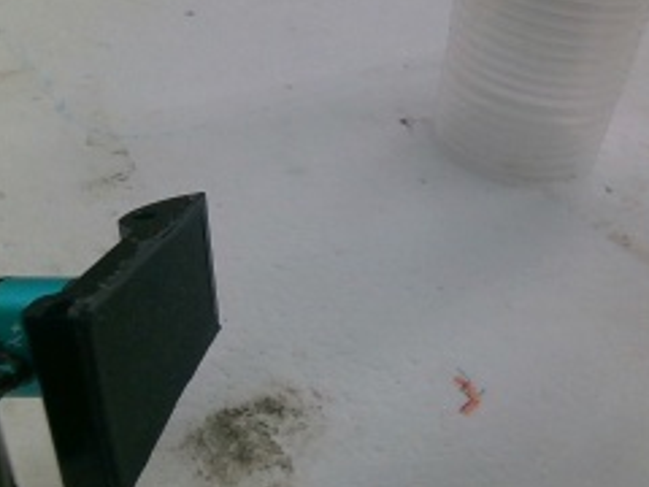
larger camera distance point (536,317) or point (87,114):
point (87,114)
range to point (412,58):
304 mm
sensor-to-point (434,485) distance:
131 mm
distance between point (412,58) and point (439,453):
224 mm
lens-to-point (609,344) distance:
162 mm
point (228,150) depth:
229 mm
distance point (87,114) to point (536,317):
189 mm
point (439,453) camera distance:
136 mm
